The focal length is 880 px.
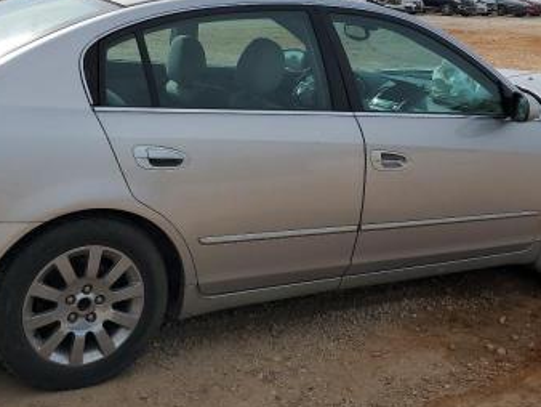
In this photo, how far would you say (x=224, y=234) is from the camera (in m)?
3.64

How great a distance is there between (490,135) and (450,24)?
32.9 meters

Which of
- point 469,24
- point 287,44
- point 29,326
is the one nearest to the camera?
point 29,326

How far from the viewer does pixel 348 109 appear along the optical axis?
396 cm

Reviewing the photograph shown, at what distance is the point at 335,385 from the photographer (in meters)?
3.74

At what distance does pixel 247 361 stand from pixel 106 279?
0.82 metres

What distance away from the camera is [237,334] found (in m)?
4.16

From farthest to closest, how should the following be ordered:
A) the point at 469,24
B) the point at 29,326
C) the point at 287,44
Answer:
the point at 469,24
the point at 287,44
the point at 29,326

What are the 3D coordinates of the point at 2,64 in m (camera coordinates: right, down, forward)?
(-1.01, -0.52, 3.27)

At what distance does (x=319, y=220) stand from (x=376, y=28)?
981mm

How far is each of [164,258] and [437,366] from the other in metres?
1.33

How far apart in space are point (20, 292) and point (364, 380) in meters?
1.51

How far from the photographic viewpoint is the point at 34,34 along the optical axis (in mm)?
3468

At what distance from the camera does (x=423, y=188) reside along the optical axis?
4126 mm

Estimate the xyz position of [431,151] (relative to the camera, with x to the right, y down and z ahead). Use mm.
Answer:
(741, -242, 4137)

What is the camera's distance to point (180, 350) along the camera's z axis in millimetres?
3957

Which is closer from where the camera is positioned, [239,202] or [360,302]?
[239,202]

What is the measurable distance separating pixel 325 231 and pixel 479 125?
3.32 feet

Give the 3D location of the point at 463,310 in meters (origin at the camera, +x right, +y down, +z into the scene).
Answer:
(0.99, 0.55, 4.64)

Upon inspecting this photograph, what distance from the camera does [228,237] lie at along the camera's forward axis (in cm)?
365

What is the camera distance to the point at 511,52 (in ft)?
73.2

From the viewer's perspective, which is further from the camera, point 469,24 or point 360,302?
point 469,24

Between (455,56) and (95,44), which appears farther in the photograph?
(455,56)
